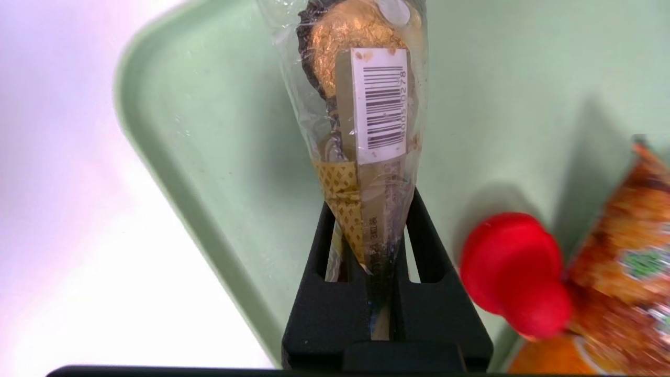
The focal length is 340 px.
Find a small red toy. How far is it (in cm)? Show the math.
Location: (515, 272)
Edges: (499, 214), (528, 340)
Apparent size = √((528 - 499)² + (340 - 214)²) = 129 px
Physical size ≈ 5.3 cm
Depth = focal length × physical size / apparent size = 340 × 5.3 / 129 = 14.0 cm
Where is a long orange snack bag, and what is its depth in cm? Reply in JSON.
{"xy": [623, 230], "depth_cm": 12.5}
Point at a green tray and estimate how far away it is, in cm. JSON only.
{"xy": [209, 173], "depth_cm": 15.6}
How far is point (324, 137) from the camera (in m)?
0.070
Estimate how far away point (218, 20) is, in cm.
14.4
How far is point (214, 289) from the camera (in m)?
0.169
